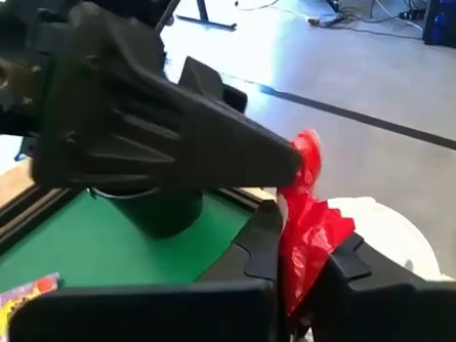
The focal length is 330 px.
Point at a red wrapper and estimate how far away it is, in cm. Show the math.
Pixel: (317, 228)
Edges: (285, 223), (352, 221)
Size in the image = sqrt((352 - 285)^2 + (223 - 221)^2) = 67 px
Physical size: about 1.7 cm
Distance = focal length * physical size / size in the image = 330 * 1.7 / 67 = 8.4 cm
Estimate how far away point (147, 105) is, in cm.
11.0
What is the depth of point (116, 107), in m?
0.112
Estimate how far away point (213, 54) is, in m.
2.849
